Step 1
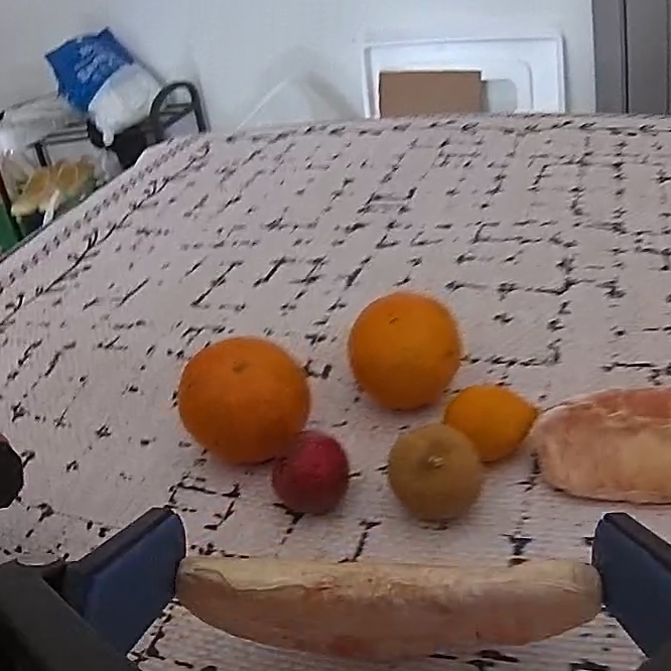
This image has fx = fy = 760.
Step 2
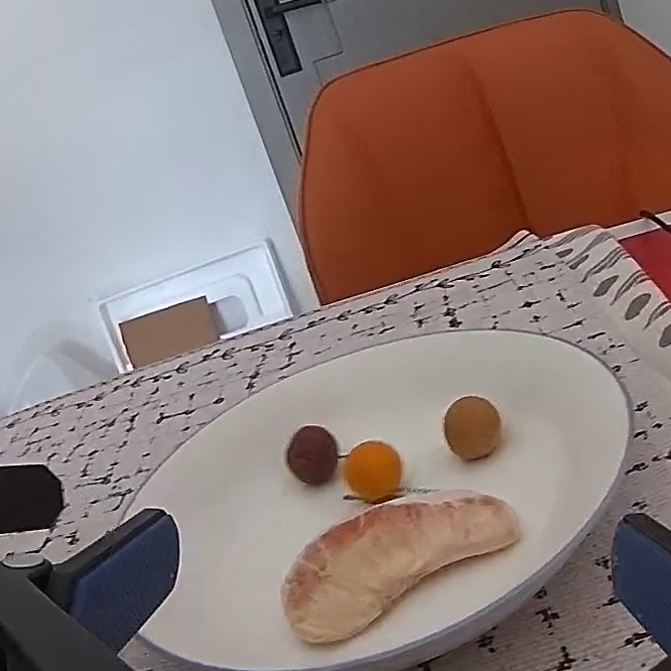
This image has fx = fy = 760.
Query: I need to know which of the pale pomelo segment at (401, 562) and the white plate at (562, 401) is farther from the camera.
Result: The white plate.
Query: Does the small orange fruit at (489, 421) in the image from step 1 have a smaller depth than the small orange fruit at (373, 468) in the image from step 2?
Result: Yes.
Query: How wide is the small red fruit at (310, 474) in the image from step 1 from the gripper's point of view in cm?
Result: 2.5 cm.
